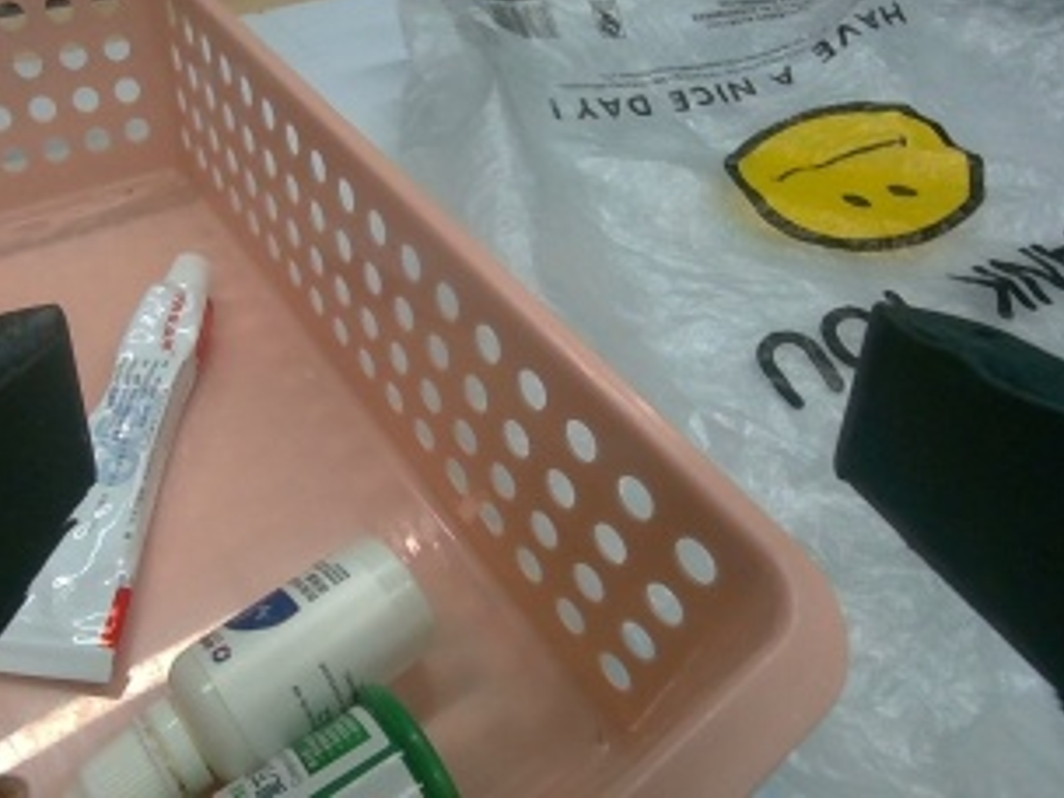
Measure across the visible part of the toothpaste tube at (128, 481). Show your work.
Actual span ~ 11.6 cm
Edges: (43, 678), (208, 299)
Span in the image = sqrt((208 - 43)**2 + (678 - 299)**2) = 413 px
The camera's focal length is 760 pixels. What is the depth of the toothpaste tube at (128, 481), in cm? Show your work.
Depth = focal length * actual span / span in the image = 760 * 11.6 / 413 = 21.3 cm
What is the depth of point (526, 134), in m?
0.337
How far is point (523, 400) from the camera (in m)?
0.159
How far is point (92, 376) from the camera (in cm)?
23.7
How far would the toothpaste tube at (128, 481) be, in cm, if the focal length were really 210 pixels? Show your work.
Depth = focal length * actual span / span in the image = 210 * 11.6 / 413 = 5.9 cm
